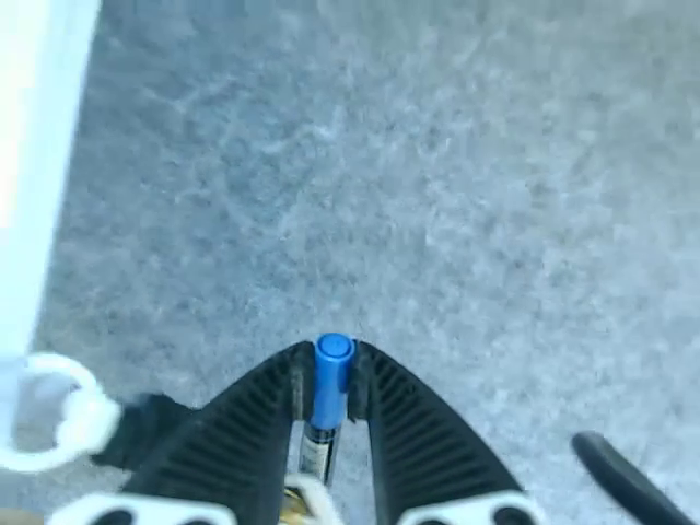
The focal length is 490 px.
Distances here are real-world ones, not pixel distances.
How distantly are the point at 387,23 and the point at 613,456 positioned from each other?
20.9 centimetres

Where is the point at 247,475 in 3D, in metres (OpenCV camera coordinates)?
(-0.020, 0.036, 0.085)

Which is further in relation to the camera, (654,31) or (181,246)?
(181,246)

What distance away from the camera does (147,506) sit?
7.2 centimetres

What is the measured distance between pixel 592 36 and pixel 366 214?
97mm

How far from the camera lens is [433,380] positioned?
21.4 centimetres

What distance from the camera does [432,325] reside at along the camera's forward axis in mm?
205

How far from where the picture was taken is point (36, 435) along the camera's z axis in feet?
0.761

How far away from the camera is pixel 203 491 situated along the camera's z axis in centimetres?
7.9

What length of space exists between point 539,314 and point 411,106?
0.098m

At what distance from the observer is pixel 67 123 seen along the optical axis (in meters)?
0.179

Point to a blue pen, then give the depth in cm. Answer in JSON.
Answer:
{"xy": [326, 399], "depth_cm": 12.9}

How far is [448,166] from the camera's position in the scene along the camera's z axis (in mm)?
181

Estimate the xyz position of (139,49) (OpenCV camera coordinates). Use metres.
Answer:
(-0.076, -0.073, 0.169)

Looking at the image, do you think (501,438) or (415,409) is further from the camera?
(501,438)

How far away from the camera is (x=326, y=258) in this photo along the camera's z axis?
195 mm

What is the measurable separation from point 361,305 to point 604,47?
0.127 meters
